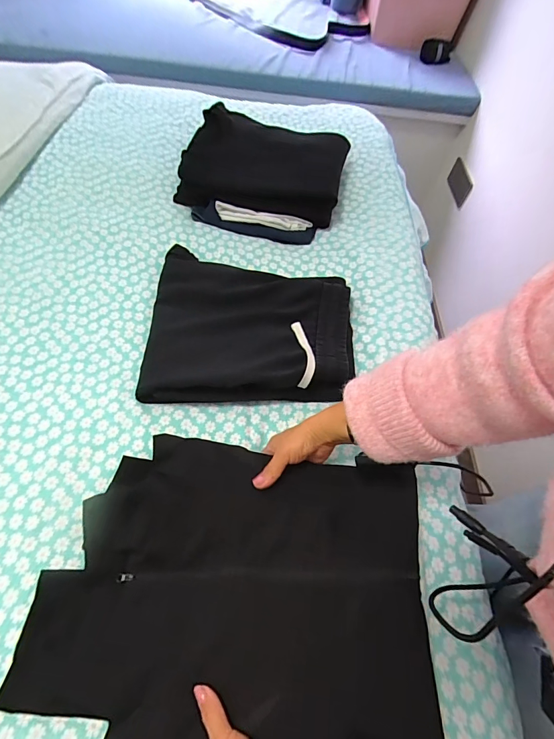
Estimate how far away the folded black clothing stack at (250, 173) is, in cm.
79.9
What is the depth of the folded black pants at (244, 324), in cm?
62.2
